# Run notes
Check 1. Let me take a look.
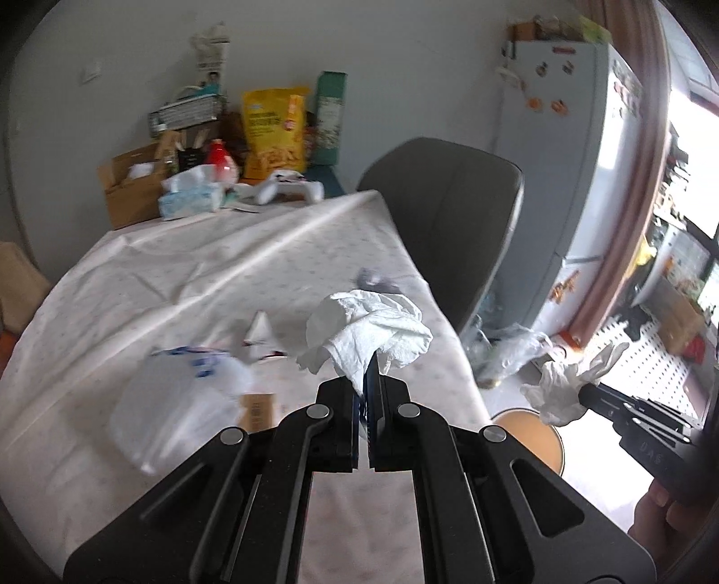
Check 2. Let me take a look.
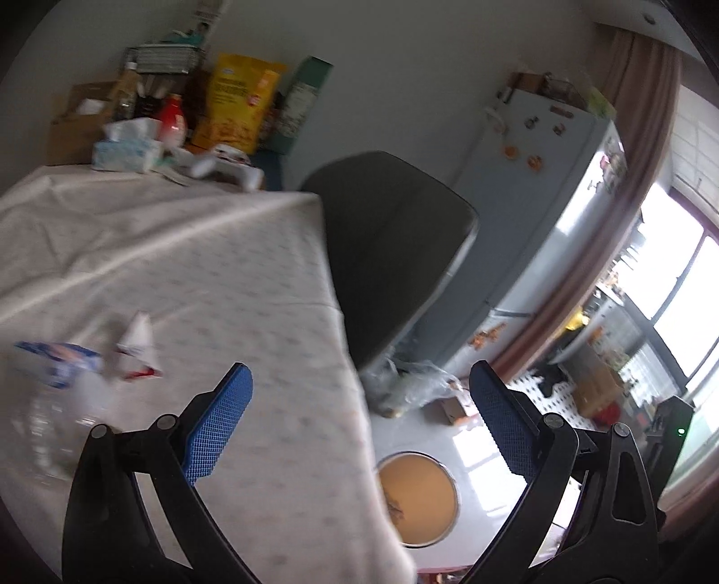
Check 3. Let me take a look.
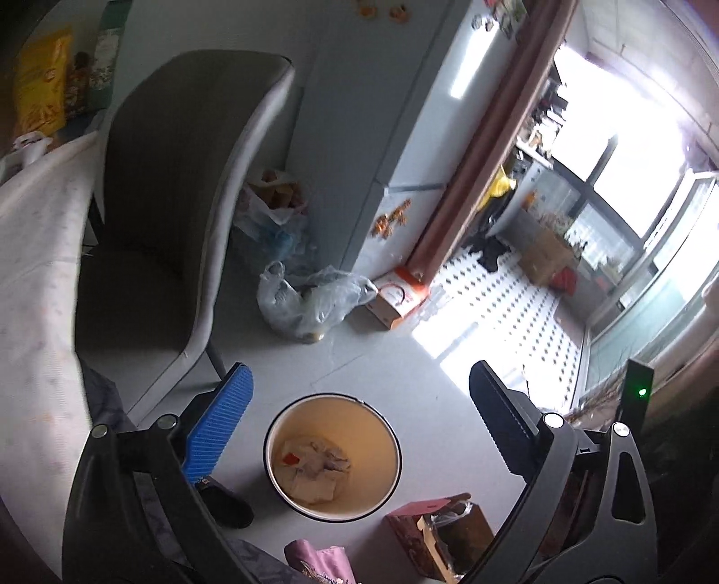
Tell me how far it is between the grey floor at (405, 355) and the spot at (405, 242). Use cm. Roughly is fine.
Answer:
49 centimeters or so.
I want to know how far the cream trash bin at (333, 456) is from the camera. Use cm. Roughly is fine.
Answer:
Approximately 58 centimeters.
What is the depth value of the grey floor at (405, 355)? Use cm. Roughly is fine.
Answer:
Depth: 113 centimeters.
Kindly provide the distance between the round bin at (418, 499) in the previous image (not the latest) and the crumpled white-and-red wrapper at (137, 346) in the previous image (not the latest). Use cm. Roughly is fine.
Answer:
Looks like 74 centimeters.
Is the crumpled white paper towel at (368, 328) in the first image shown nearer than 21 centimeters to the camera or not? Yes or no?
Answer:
yes
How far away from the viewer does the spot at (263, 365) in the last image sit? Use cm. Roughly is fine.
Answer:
About 89 centimeters from the camera.
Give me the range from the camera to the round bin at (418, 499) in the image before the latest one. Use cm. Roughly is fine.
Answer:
Around 57 centimeters.
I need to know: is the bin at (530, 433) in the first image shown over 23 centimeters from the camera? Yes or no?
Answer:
yes
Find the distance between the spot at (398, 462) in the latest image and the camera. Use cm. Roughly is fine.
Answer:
42 centimeters, roughly.
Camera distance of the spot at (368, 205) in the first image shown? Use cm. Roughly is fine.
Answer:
Roughly 58 centimeters.
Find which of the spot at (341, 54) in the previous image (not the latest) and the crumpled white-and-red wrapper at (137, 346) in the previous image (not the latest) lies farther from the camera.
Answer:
The spot at (341, 54) in the previous image (not the latest).
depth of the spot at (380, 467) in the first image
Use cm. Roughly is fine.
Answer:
Looks like 6 centimeters.
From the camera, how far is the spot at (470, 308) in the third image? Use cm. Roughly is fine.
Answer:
Its depth is about 150 centimeters.
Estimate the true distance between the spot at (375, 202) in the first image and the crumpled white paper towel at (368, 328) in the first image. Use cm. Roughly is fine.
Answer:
Just about 52 centimeters.
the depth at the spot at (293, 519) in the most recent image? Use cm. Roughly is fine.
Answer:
That's 57 centimeters.
